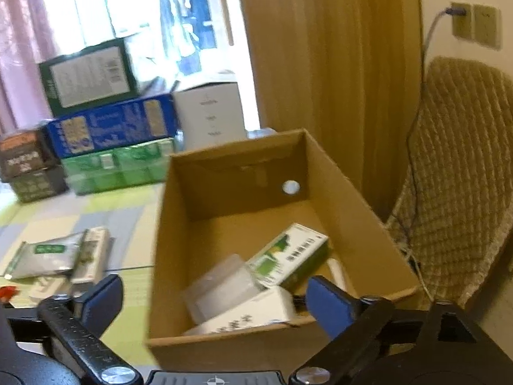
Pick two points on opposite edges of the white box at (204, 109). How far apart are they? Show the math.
True size ≈ 12.7 cm
Endpoints: (177, 115), (240, 102)
Size in the image = sqrt((240 - 177)^2 + (115 - 102)^2) = 64 px
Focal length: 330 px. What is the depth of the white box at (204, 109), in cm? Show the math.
Depth = focal length * true size / size in the image = 330 * 12.7 / 64 = 65.5 cm
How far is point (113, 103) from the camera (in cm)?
61.9
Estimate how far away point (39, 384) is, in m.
0.049
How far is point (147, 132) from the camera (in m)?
0.651
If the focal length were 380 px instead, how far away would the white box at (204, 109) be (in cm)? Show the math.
Depth = focal length * true size / size in the image = 380 * 12.7 / 64 = 75.4 cm
